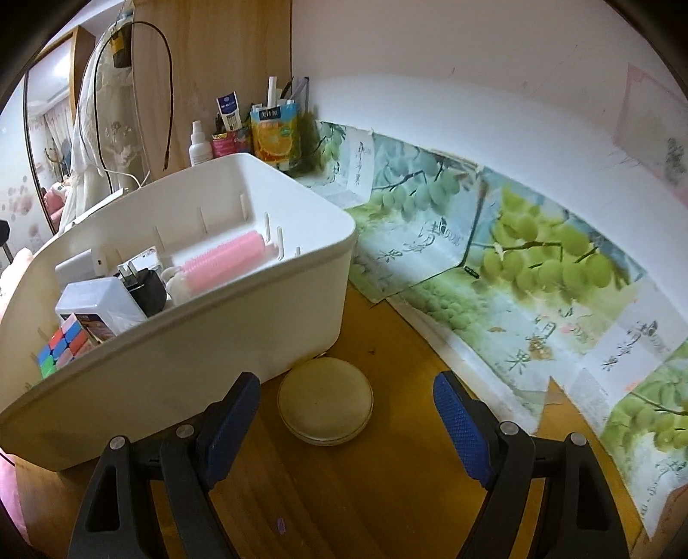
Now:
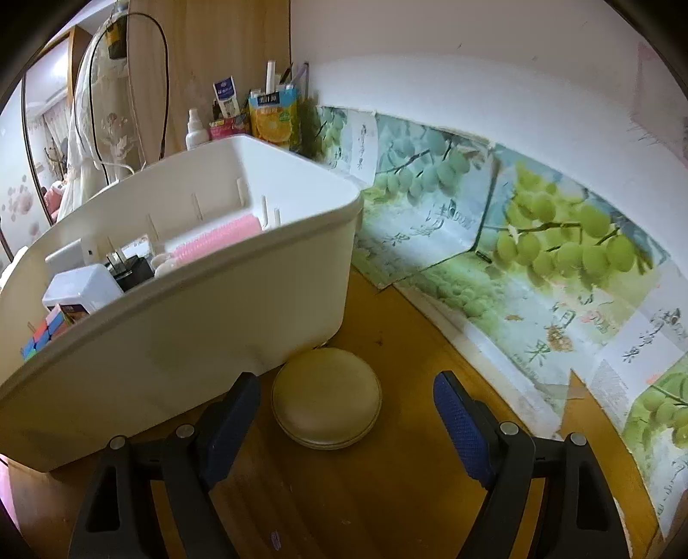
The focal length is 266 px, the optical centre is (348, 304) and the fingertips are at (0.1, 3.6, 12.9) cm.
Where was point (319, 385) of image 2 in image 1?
[319, 390]
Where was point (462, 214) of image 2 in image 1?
[452, 232]
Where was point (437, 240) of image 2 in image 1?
[428, 256]
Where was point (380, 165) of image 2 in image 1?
[376, 182]
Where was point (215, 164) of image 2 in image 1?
[219, 180]
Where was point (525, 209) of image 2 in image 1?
[510, 228]
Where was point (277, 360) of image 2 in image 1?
[282, 368]
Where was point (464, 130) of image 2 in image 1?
[455, 153]
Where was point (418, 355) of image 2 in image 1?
[407, 364]
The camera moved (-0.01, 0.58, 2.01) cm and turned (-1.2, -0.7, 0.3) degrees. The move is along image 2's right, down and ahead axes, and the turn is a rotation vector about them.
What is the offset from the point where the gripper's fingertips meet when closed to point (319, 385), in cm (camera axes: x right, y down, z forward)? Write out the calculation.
In image 1: (319, 390)
Lens distortion: small
Without the rotation = (319, 390) rotated by (1.2, 0.7, -0.3) degrees = (323, 384)
Shift in x = 323 - 319 = 4 px, too small to triangulate
Estimated depth ≈ 12.2 cm
Right of the camera ≈ -1.4 cm
Down from the camera ≈ 3.9 cm
Offset = (right, down, depth) - fingertips = (-1.4, 3.9, 12.2) - (0.1, 3.6, 12.9) = (-1.5, 0.3, -0.7) cm
Between the fingers? yes
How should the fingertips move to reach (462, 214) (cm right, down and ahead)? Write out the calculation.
In image 1: (452, 232)
Lens distortion: too large to triangulate
Estimated depth ≈ 21.7 cm
Right of the camera ≈ 10.5 cm
Down from the camera ≈ -8.2 cm
Offset = (right, down, depth) - fingertips = (10.5, -8.2, 21.7) - (0.1, 3.6, 12.9) = (10.4, -11.8, 8.8) cm
Between the fingers? no
